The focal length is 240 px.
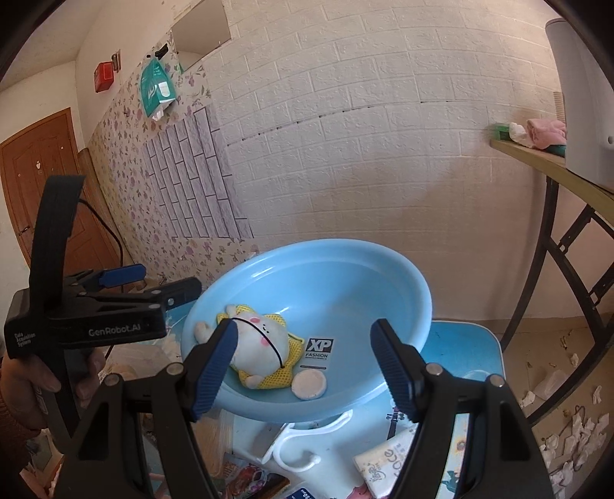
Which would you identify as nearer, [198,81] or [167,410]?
[167,410]

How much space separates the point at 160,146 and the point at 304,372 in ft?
3.903

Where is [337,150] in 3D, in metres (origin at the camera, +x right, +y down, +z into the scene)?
(0.098, -0.321, 0.642)

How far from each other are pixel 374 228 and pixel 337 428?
635 mm

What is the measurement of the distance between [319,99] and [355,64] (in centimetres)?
15.7

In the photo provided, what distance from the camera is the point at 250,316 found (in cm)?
25.8

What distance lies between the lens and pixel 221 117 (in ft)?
2.352

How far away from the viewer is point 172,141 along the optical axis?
0.865m

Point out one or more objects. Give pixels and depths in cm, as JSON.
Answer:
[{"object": "tilted blue basin", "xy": [345, 269], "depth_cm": 31.4}, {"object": "white plush toy", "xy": [258, 340], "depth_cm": 23.2}]

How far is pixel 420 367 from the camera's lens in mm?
74

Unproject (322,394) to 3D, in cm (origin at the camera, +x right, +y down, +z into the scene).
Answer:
(1.9, 14.1, 21.7)

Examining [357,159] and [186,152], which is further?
[186,152]

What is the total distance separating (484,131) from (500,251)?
0.375 meters

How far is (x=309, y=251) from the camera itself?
1.086 ft

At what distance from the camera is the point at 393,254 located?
0.845 feet

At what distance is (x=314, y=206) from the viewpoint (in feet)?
2.550

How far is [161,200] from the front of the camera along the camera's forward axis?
1119 mm
